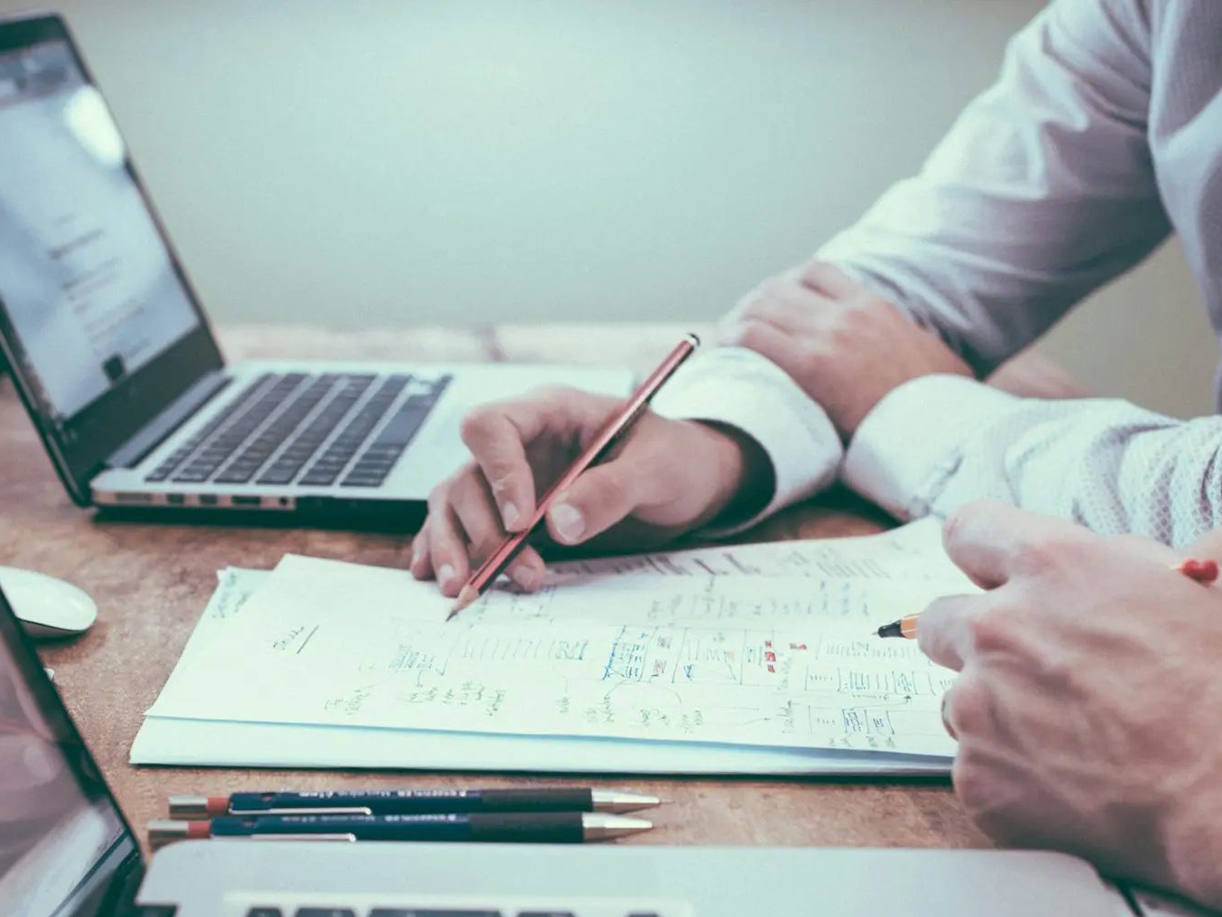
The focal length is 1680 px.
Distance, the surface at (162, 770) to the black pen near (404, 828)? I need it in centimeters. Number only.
8.7
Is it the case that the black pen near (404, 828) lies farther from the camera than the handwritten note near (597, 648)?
Nope
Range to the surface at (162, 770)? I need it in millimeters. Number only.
490
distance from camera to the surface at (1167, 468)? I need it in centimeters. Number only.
60.0
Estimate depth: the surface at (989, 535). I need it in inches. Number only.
19.0
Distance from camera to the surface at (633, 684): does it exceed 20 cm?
Yep
